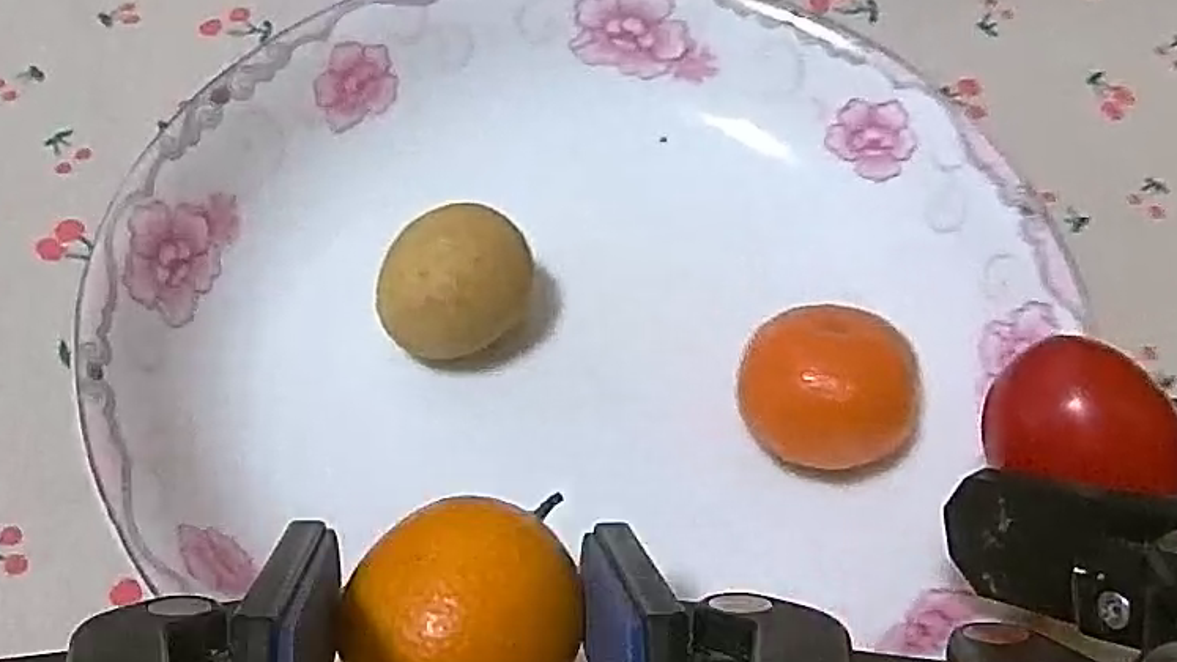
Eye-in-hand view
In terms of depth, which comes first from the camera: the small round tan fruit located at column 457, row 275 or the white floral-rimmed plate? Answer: Should be the small round tan fruit.
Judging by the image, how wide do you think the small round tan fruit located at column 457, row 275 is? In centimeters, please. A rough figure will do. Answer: Just about 3 cm.
